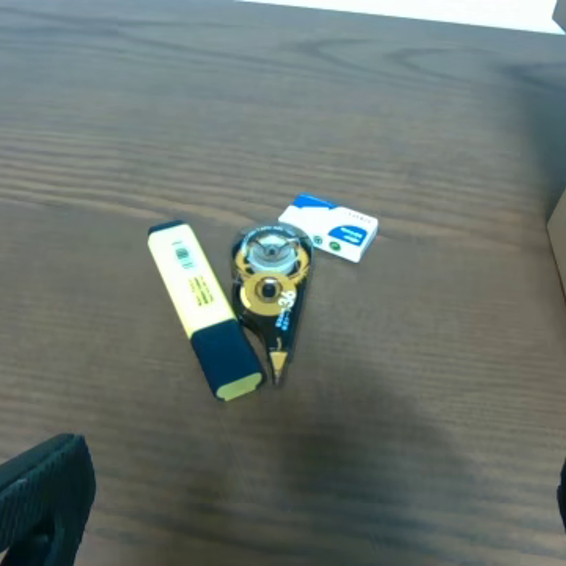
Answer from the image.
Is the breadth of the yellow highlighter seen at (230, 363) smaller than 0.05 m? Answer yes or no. yes
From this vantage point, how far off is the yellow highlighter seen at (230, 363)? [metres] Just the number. 0.235
